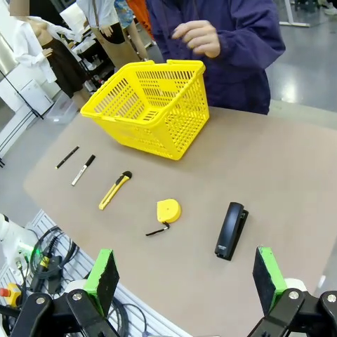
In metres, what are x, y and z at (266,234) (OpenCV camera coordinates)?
(0.205, 0.139, 0.501)

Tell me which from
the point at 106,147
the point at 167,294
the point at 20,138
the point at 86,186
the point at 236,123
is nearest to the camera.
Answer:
the point at 167,294

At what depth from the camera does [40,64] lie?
6.863 ft

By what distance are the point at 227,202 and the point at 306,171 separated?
205 millimetres

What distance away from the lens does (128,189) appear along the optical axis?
29.56 inches

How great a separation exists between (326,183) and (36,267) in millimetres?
1038

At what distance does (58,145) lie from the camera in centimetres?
111.2

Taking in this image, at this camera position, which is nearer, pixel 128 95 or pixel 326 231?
pixel 326 231

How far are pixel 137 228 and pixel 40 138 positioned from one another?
3.338m

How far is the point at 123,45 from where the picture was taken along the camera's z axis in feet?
6.824

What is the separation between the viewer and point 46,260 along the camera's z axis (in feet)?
2.882

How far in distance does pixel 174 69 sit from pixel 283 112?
147.3 cm

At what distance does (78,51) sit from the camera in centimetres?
267.2

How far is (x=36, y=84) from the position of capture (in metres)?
3.761

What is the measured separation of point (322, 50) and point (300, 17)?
3.246 feet

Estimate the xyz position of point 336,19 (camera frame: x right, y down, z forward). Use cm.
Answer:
(219.1, -200.2, 242.9)

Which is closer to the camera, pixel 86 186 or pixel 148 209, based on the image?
pixel 148 209

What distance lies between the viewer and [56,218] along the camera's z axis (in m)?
0.812

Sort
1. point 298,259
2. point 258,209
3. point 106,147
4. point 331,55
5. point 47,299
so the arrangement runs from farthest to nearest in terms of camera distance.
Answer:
1. point 331,55
2. point 106,147
3. point 258,209
4. point 298,259
5. point 47,299

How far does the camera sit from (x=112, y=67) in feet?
10.615

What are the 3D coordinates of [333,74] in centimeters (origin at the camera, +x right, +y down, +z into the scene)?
(152.7, -89.7, 190.9)

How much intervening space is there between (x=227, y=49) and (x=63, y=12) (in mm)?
2979

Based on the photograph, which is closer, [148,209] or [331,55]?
[148,209]
